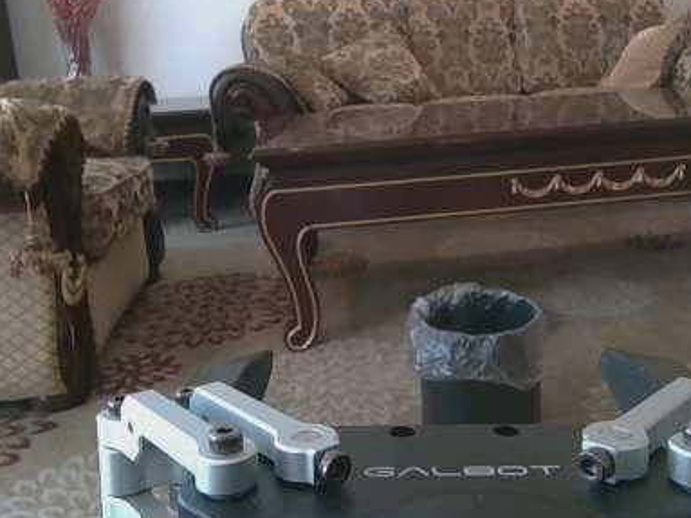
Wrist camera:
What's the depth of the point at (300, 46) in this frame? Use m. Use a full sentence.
The point at (300, 46) appears at a camera distance of 3.32 metres.

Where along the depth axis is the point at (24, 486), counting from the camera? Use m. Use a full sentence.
The z-distance from the camera to the point at (24, 486) is 1.38 metres.

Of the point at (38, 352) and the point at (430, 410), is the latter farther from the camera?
no

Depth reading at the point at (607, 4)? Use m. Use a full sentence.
Seen from the camera, the point at (607, 4) lies at a depth of 3.36 metres.

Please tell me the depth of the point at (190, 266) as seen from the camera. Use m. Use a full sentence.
The point at (190, 266) is at a depth of 2.61 metres.

